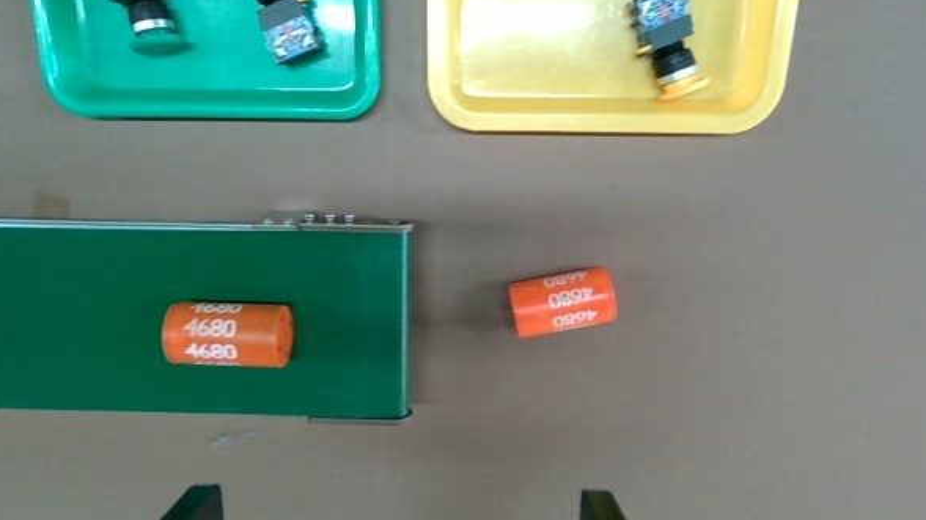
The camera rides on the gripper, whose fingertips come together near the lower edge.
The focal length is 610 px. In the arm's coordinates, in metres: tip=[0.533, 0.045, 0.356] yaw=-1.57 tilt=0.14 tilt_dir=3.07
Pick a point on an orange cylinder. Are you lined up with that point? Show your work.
Orange cylinder: at (225, 333)
Where the gripper would land: (434, 245)
Error right in the picture ≈ -0.148 m
Error up in the picture ≈ -0.045 m
Picture right, in the arm's axes = (cos(yaw), sin(yaw)) = (cos(-1.57), sin(-1.57)) = (0.001, -1.000)
Picture up, in the arm's axes = (-sin(yaw), cos(yaw)) = (1.000, 0.001)
Move = error right × picture right + error up × picture up = -0.148 × (0.001, -1.000) + (-0.045) × (1.000, 0.001) = (-0.045, 0.148) m
New position = tip + move = (0.533, 0.045) + (-0.045, 0.148) = (0.488, 0.193) m
Distance to move = √((-0.045)² + 0.148²) = 0.155 m
Lined up (within 0.02 m)? 0.155 ≥ 0.02, so no
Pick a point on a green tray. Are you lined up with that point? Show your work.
Green tray: at (208, 93)
Where the gripper would land: (434, 245)
Error right in the picture ≈ -0.175 m
Error up in the picture ≈ 0.124 m
Picture right, in the arm's axes = (cos(yaw), sin(yaw)) = (cos(-1.57), sin(-1.57)) = (0.001, -1.000)
Picture up, in the arm's axes = (-sin(yaw), cos(yaw)) = (1.000, 0.001)
Move = error right × picture right + error up × picture up = -0.175 × (0.001, -1.000) + 0.124 × (1.000, 0.001) = (0.124, 0.175) m
New position = tip + move = (0.533, 0.045) + (0.124, 0.175) = (0.657, 0.220) m
Distance to move = √(0.124² + 0.175²) = 0.214 m
Lined up (within 0.02 m)? 0.214 ≥ 0.02, so no
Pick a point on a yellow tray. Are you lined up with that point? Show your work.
Yellow tray: at (569, 60)
Where the gripper would land: (434, 245)
Error right in the picture ≈ 0.107 m
Error up in the picture ≈ 0.146 m
Picture right, in the arm's axes = (cos(yaw), sin(yaw)) = (cos(-1.57), sin(-1.57)) = (0.001, -1.000)
Picture up, in the arm's axes = (-sin(yaw), cos(yaw)) = (1.000, 0.001)
Move = error right × picture right + error up × picture up = 0.107 × (0.001, -1.000) + 0.146 × (1.000, 0.001) = (0.146, -0.107) m
New position = tip + move = (0.533, 0.045) + (0.146, -0.107) = (0.679, -0.062) m
Distance to move = √(0.146² + (-0.107)²) = 0.181 m
Lined up (within 0.02 m)? 0.181 ≥ 0.02, so no
